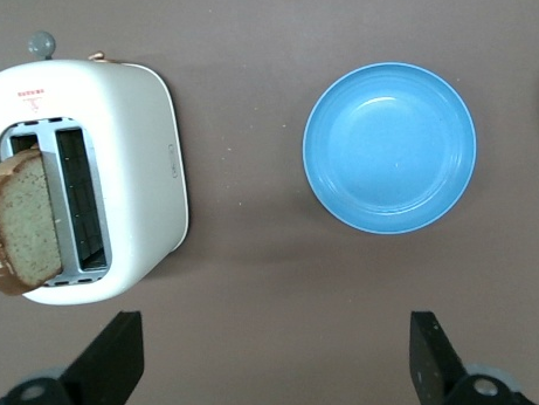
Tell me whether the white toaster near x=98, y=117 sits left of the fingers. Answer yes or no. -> yes
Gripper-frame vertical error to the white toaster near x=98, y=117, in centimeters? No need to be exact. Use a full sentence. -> The up/down offset of the white toaster near x=98, y=117 from the tool axis, in the gripper's frame, is 7 cm up.
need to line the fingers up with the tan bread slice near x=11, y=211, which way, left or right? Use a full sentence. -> For alignment with the tan bread slice near x=11, y=211, the direction of travel is left.
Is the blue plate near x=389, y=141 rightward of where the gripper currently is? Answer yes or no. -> yes
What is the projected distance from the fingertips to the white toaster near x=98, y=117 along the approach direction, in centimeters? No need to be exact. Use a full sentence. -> Moving straight along its axis, the tool tip reaches the level of the white toaster near x=98, y=117 after 23 cm.
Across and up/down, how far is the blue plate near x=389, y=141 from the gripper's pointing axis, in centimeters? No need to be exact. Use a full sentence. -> Aligning the claw with the blue plate near x=389, y=141 in the end effector's frame takes 11 cm right and 4 cm up.
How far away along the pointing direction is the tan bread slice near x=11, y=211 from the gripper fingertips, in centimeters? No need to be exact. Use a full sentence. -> The axial distance from the jaws to the tan bread slice near x=11, y=211 is 18 cm.
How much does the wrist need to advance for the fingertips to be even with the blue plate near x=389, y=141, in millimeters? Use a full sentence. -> The gripper's remaining advance to be level with the blue plate near x=389, y=141 is 379 mm.
